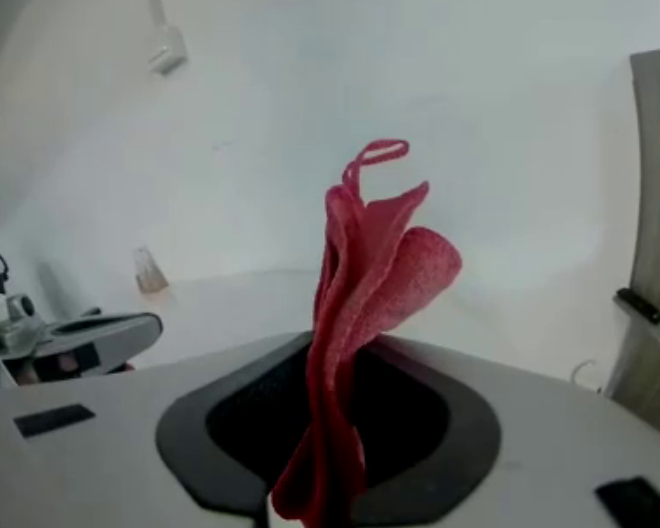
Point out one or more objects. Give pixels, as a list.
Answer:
- cloth (370,254)

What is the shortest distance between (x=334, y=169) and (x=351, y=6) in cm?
32.1

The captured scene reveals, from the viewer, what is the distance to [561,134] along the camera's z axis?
36.1cm

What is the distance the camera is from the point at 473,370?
78mm

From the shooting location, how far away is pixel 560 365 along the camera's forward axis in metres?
0.628

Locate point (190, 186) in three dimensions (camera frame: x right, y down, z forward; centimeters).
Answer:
(-35.2, -17.9, 59.4)

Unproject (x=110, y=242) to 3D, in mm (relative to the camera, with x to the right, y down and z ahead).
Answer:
(-764, -38, 776)

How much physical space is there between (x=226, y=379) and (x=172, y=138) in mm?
671

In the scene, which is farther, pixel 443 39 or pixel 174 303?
pixel 174 303

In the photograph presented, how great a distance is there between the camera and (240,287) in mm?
686

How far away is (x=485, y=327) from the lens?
60.8cm

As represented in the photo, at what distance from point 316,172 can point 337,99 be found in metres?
0.153

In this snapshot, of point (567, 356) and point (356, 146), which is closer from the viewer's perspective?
point (356, 146)

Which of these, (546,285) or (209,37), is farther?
(546,285)

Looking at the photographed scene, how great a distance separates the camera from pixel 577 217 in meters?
0.433

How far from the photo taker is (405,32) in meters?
0.336

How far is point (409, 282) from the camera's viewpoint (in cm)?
8.7

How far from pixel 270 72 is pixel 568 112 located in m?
0.605
